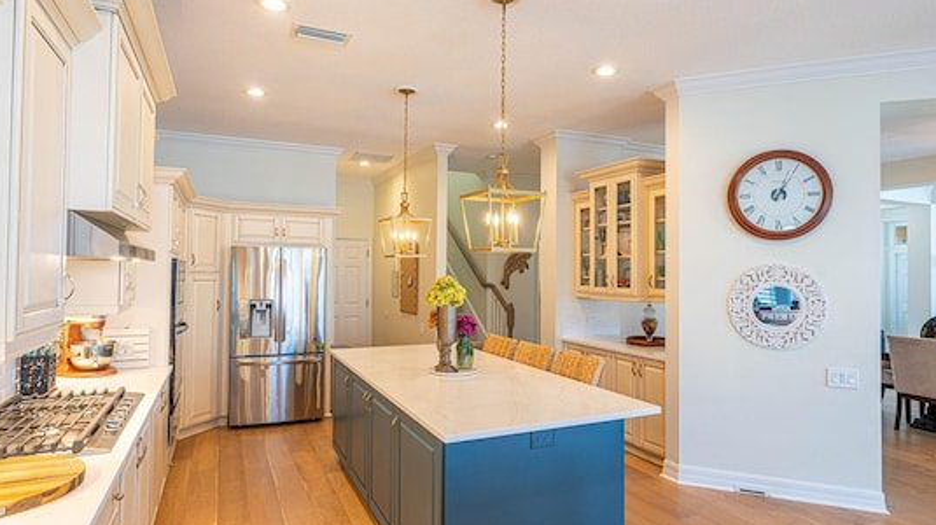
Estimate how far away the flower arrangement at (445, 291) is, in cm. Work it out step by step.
Edges: (425, 295), (466, 294)
Physical size ≈ 23.9 cm
Apparent size = √((466 - 425)² + (295 - 294)²) = 41 px
Focal length ≈ 520 px
Distance = focal length × physical size / apparent size = 520 × 23.9 / 41 = 303.1 cm
